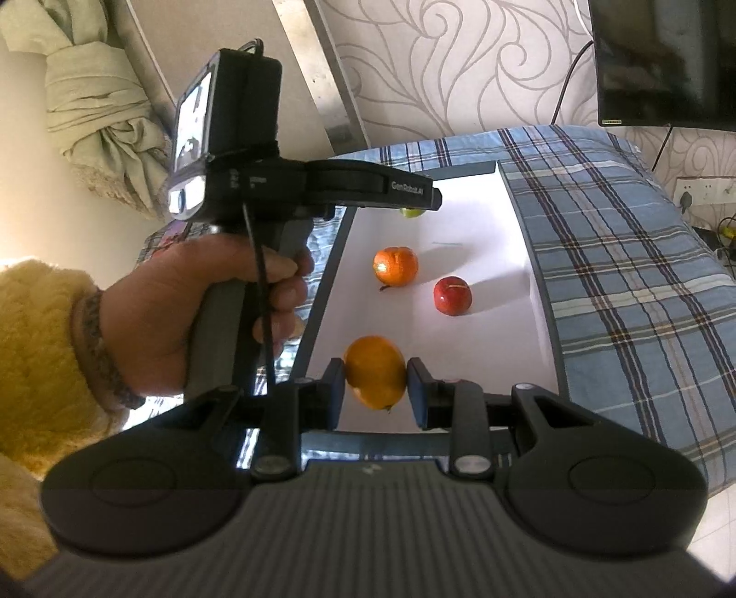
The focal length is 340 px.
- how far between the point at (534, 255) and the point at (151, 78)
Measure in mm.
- 743 millimeters.
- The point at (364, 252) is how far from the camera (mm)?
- 359 millimeters.
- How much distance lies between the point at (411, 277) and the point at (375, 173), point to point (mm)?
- 146 millimeters.
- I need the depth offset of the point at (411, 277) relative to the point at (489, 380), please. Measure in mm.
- 77 millimeters.
